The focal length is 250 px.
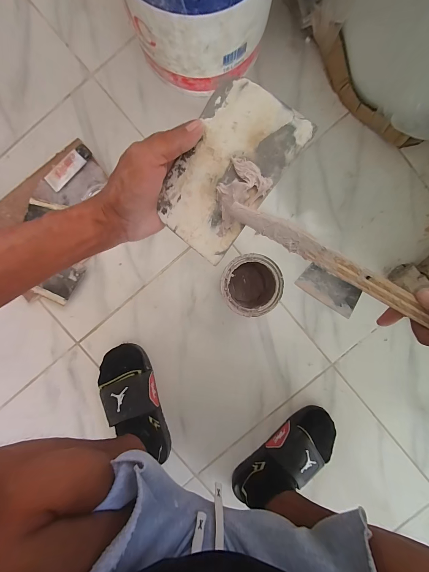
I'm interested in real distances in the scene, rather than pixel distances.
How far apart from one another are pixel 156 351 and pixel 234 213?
0.413 meters

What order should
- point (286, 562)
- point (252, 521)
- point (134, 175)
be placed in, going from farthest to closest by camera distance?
point (252, 521) → point (286, 562) → point (134, 175)

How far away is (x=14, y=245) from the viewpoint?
0.664 ft

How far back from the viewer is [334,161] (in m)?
0.524

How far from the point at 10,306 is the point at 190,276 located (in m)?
0.380

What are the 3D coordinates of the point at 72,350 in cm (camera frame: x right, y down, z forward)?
(-30.8, 14.2, 55.6)

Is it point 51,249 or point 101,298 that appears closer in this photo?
point 51,249

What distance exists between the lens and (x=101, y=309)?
21.64 inches

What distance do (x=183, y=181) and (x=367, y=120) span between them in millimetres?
467

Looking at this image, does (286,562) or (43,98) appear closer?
(286,562)

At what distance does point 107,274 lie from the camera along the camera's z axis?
544 millimetres

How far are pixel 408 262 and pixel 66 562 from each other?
0.651 metres

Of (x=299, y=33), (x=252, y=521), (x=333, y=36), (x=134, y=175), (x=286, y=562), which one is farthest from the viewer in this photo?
(x=299, y=33)

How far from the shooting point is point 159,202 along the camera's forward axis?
0.866 ft

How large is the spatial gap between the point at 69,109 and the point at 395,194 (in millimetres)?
699

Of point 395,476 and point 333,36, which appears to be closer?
point 333,36

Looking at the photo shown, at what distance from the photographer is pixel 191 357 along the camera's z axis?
21.87 inches

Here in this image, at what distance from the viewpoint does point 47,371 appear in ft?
1.823

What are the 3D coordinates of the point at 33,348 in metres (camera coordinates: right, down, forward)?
(-0.390, 0.136, 0.553)

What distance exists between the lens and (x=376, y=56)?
406 millimetres

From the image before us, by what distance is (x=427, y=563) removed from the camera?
243mm

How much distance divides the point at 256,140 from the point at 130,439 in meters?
0.457

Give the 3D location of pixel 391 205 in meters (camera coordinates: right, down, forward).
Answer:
(0.370, -0.167, 0.516)
